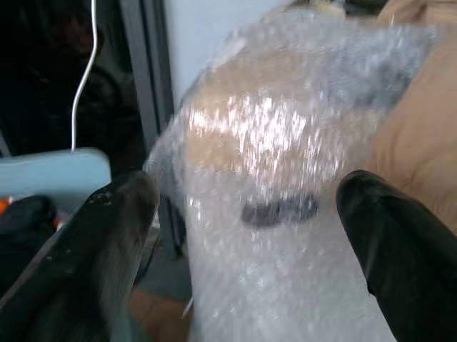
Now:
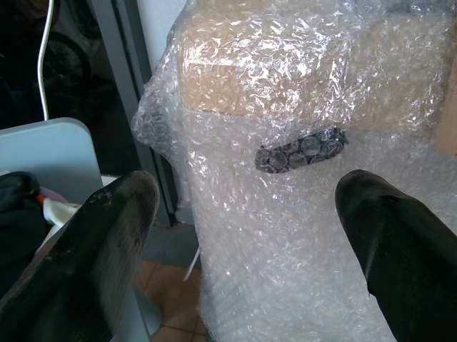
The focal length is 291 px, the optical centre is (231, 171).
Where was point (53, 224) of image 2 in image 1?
hidden
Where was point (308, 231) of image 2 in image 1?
[286, 283]
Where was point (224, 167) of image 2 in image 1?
[216, 217]
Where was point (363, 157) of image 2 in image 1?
[334, 222]
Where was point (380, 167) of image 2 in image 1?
hidden
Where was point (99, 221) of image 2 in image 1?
on the gripper
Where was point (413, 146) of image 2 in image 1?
hidden
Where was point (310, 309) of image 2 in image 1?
out of view
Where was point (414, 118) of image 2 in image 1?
hidden
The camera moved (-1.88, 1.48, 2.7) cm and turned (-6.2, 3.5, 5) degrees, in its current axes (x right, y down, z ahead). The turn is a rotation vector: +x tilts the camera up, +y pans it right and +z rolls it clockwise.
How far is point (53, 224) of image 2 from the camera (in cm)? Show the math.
Match in image 1: hidden, so can't triangulate
Estimated depth ≈ 33.1 cm
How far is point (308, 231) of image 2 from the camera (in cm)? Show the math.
Match in image 1: (286, 283)
Lens distortion: small
Without the rotation = (286, 283) rotated by (6.2, -3.5, -5) degrees = (274, 243)
Shift in x = 274 − 308 = -34 px
Pixels from centre = 274 − 231 = 43 px
Depth = (focal length × move right − pixels from centre × move ahead) / shift = (291 × (-1.88) − 43 × 2.7) / (-34) = (-547.08 − 116.1) / (-34) = -663.18 / (-34) = 19.5 cm
